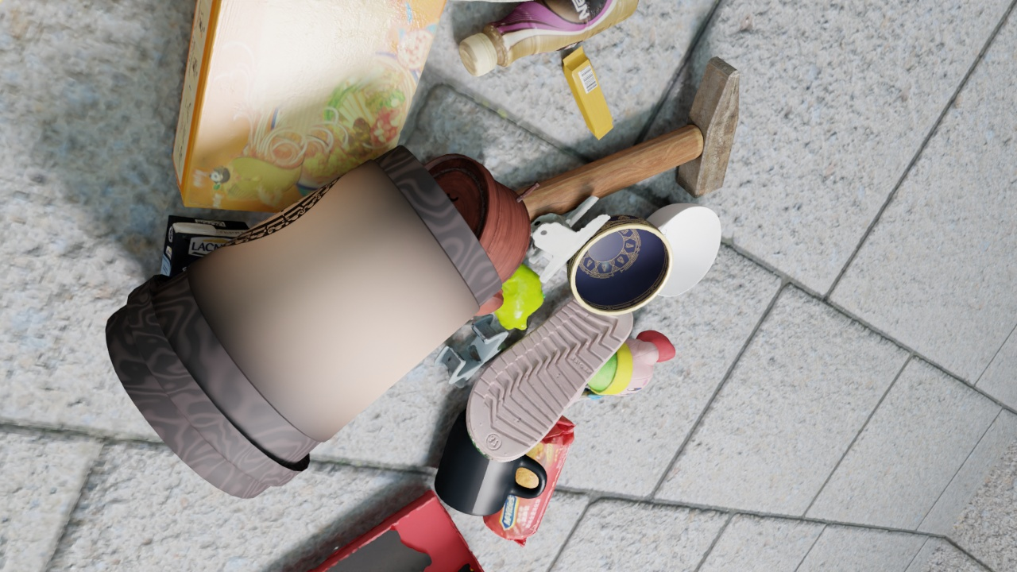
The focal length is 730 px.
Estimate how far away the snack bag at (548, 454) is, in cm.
88.5
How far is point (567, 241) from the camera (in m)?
0.70
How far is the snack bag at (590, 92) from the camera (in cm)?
71.8
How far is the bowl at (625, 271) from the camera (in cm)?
78.4
